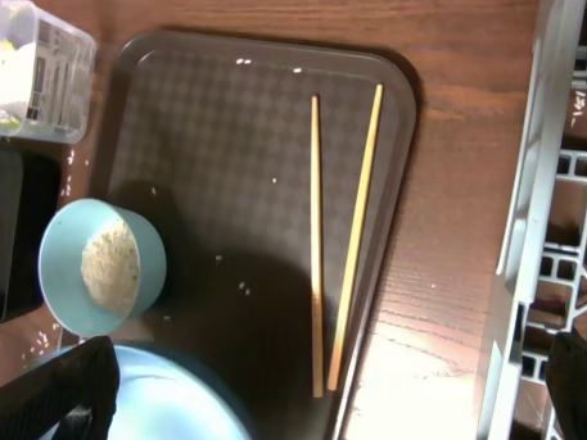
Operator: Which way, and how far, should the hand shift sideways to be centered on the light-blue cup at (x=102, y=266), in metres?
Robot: left 0.227 metres
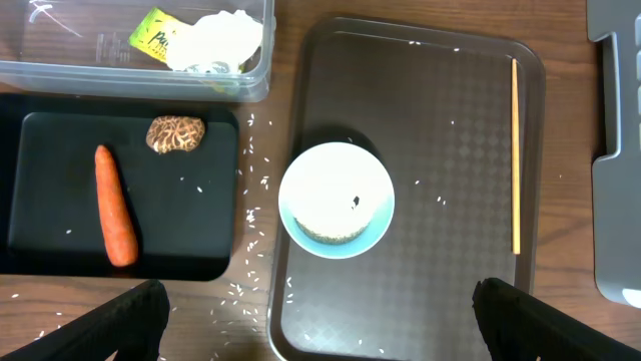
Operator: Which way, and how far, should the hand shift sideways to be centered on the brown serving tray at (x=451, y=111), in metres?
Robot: right 0.157 metres
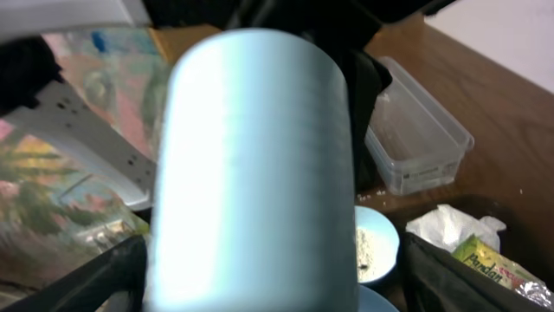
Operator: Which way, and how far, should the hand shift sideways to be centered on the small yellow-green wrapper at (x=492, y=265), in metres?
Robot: right 0.288 metres
